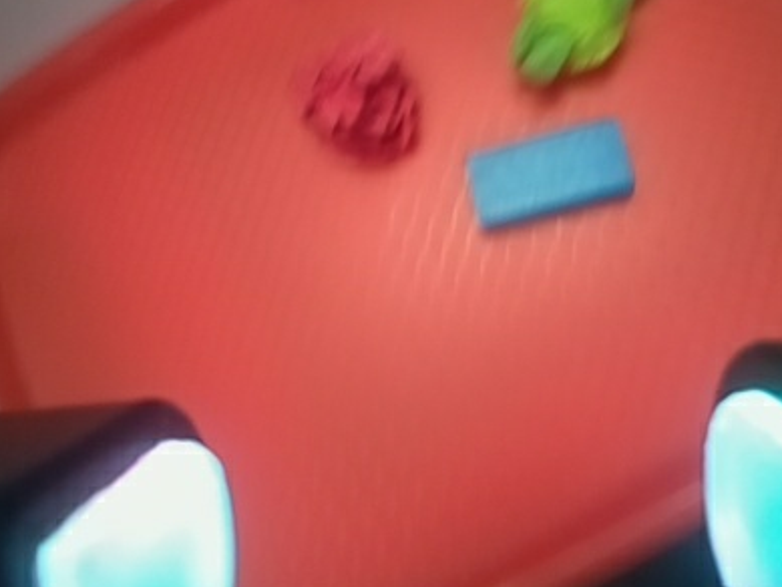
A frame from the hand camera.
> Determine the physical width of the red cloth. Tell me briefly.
Maybe 4.4 centimetres.
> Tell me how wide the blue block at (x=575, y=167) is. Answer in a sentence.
That'd be about 3.0 centimetres.
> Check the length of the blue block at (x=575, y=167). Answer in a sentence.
It comes to about 6.2 centimetres.
